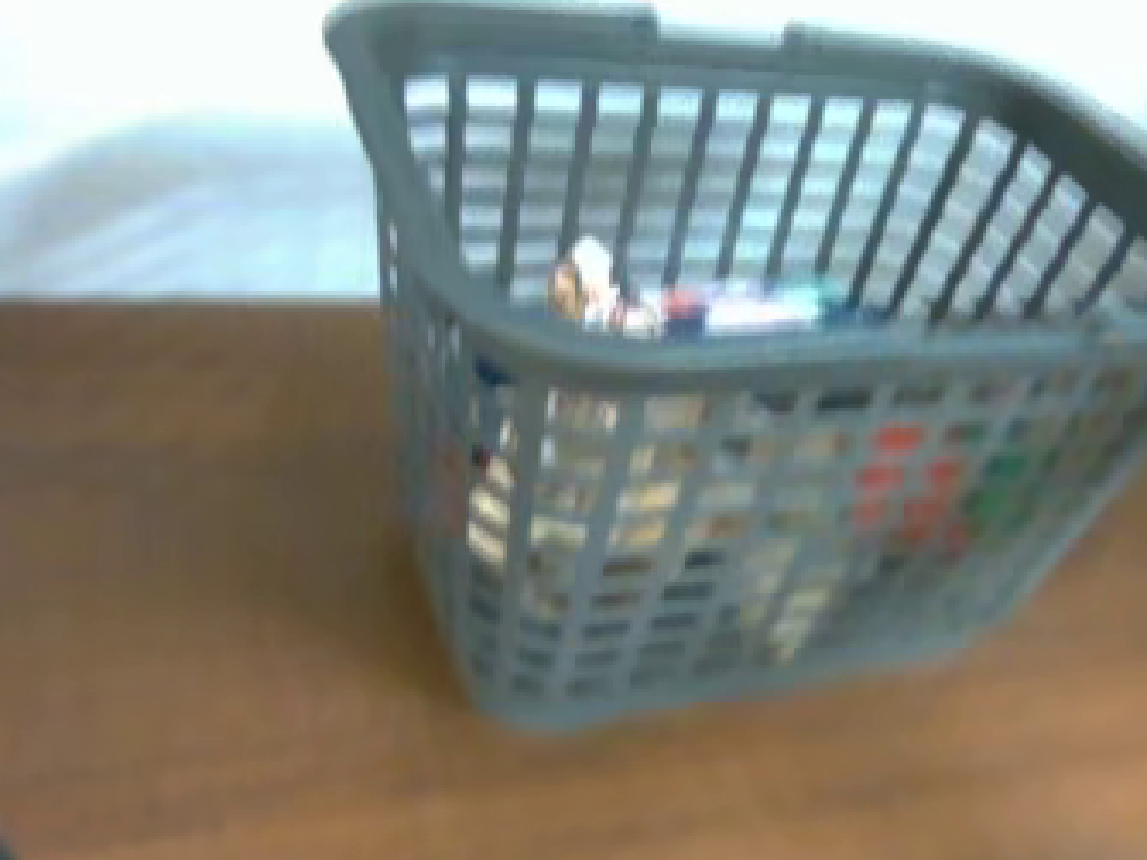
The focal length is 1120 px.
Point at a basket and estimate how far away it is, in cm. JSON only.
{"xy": [727, 515], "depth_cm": 46.2}
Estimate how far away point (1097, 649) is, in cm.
72.8
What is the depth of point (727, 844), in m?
0.556
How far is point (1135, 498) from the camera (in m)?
0.867
